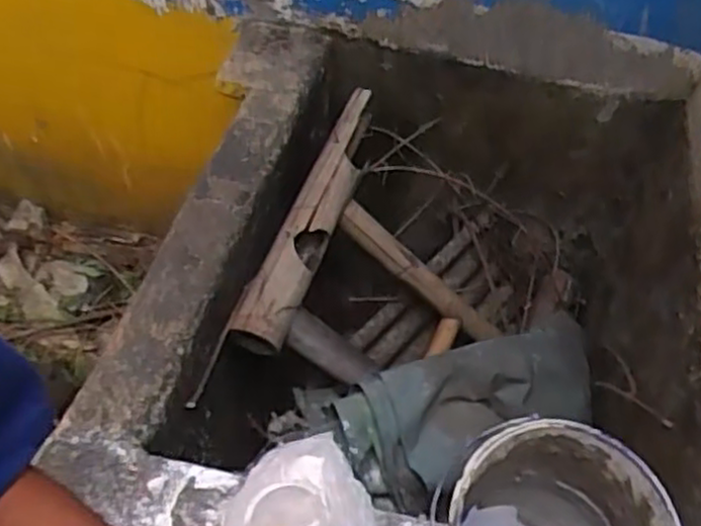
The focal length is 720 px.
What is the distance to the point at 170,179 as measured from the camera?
1812 mm

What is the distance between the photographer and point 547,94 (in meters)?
1.230

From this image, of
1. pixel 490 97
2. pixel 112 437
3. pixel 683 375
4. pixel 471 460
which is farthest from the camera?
pixel 490 97

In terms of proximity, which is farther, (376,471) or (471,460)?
(376,471)

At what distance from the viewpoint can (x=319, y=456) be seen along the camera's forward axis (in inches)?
31.11

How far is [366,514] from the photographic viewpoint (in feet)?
2.387

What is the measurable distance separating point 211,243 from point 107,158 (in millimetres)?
908

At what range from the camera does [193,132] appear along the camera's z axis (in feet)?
5.422

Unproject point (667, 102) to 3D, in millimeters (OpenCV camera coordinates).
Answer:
(547, -275, 1177)

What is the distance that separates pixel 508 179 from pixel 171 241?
0.665 metres

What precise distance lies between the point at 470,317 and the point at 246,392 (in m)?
0.461

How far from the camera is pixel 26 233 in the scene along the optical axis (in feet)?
6.383

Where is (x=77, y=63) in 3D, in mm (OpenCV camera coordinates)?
(-556, -415, 1508)

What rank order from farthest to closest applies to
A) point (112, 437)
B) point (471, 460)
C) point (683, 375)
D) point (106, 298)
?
point (106, 298)
point (683, 375)
point (112, 437)
point (471, 460)

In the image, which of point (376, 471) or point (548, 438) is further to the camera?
point (376, 471)

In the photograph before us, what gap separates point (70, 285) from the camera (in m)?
1.776

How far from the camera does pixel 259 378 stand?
126.7 cm

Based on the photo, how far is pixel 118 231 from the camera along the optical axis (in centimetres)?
193.6

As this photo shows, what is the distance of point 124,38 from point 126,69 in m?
0.101

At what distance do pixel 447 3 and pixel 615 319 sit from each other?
2.252 ft

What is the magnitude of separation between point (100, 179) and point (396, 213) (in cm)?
79.6

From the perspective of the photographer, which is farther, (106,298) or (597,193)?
(106,298)

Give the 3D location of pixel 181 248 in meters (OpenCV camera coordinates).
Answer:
(-0.222, -0.024, 0.999)
